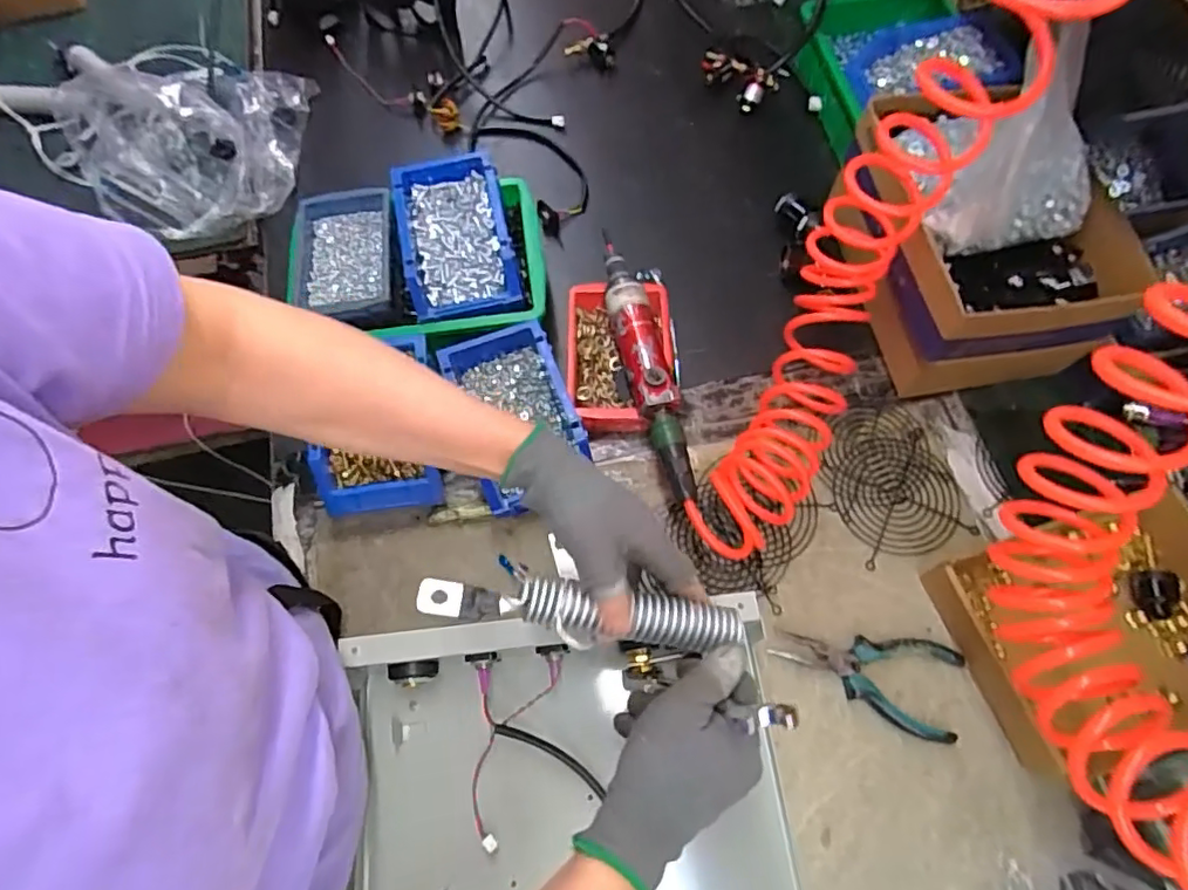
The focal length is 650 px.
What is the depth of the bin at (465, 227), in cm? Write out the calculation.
Edge pixels: (442, 159), (473, 316)
Physical size across the view ≈ 15.5 cm
Size in the image = √((473 − 442)² + (316 − 159)²) = 160 px
Distance = focal length × physical size / size in the image = 650 × 15.5 / 160 = 63.0 cm
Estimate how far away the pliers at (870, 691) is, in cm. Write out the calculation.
Edge pixels: (769, 651), (957, 739)
Physical size across the view ≈ 17.5 cm
Size in the image = √((957 − 769)² + (739 − 651)²) = 208 px
Distance = focal length × physical size / size in the image = 650 × 17.5 / 208 = 54.7 cm
